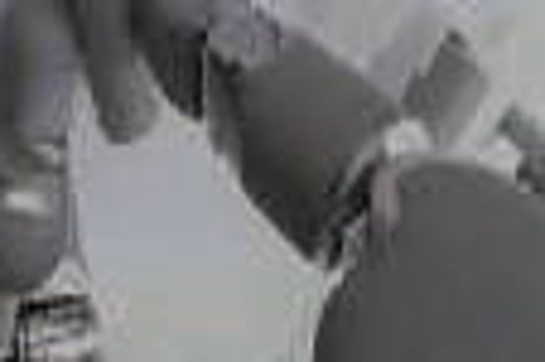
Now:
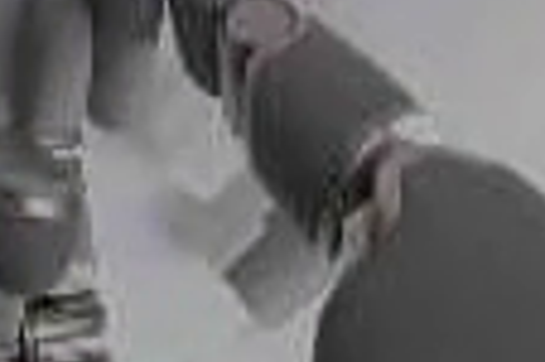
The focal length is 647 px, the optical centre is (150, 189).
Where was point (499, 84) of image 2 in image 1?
out of view
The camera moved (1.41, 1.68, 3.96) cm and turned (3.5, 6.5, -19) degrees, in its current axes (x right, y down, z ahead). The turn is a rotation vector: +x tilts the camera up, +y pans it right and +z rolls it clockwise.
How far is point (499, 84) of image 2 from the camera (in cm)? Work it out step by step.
Same point in image 1: out of view, so can't triangulate
Estimated depth ≈ 20.8 cm
